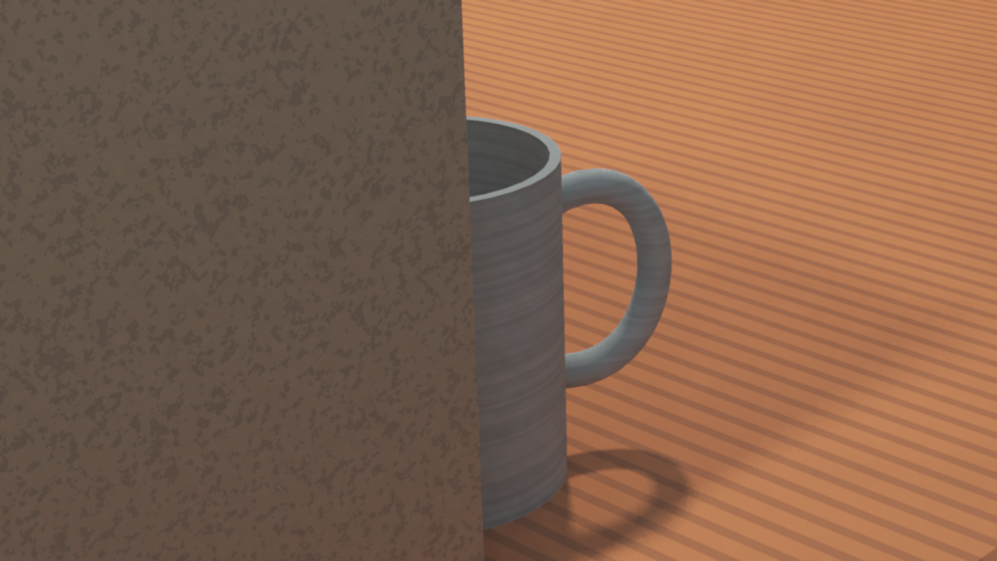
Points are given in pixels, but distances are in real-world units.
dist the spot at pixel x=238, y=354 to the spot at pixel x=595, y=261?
30.5 centimetres.

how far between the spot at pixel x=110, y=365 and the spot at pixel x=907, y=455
25.5 centimetres.

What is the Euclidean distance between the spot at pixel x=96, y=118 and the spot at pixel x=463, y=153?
9.0 centimetres.

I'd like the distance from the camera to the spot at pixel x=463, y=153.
40.5 centimetres.

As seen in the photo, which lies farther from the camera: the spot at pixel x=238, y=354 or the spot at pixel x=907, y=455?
The spot at pixel x=907, y=455.

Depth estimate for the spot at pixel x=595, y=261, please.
67.3 centimetres.

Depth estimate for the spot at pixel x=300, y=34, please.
36.9 centimetres.

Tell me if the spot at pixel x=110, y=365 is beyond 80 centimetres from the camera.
No.

